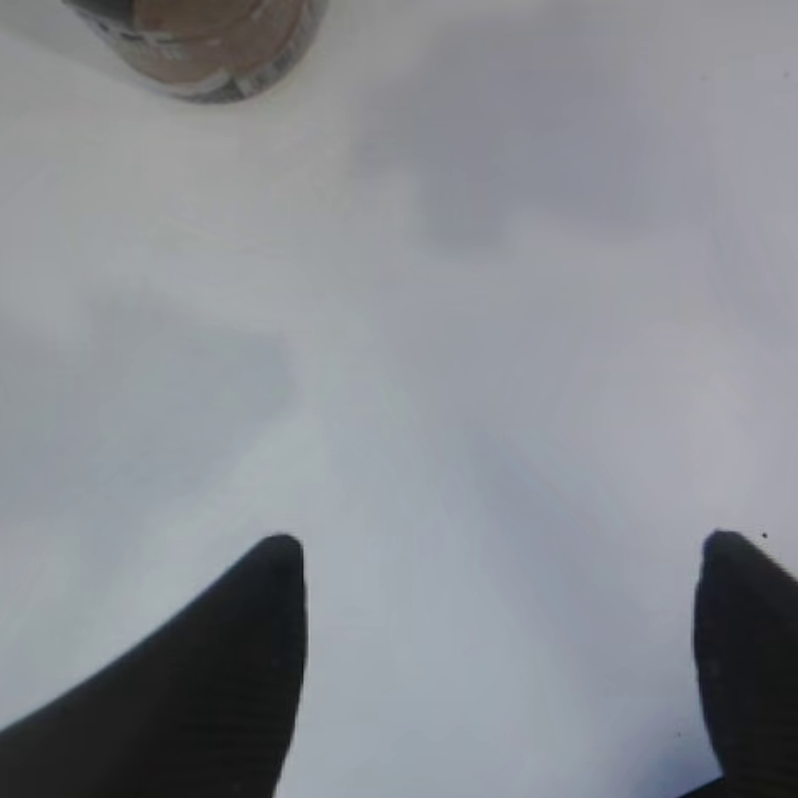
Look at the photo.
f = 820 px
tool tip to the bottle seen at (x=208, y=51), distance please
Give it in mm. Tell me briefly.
My estimate: 151 mm.
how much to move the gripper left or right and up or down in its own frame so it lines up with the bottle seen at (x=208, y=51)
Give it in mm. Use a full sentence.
The gripper should go 69 mm to the left and 74 mm up.
